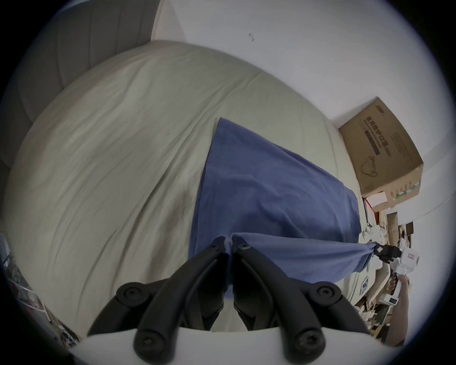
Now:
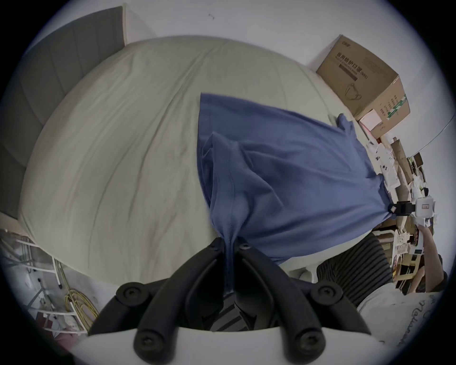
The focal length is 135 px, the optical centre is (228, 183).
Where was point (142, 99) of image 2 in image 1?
[111, 175]
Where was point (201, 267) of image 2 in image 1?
on the gripper
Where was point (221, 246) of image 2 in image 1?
on the gripper
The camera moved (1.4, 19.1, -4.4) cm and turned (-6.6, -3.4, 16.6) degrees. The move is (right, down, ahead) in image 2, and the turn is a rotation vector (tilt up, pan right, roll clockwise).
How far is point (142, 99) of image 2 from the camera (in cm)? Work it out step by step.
Match in image 1: (111, 175)
Lens distortion: too large to triangulate
Estimated depth ≈ 20.3 cm
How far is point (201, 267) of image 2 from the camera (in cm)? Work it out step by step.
Match in image 1: it moves with the camera, so can't triangulate
Estimated depth ≈ 6.7 cm
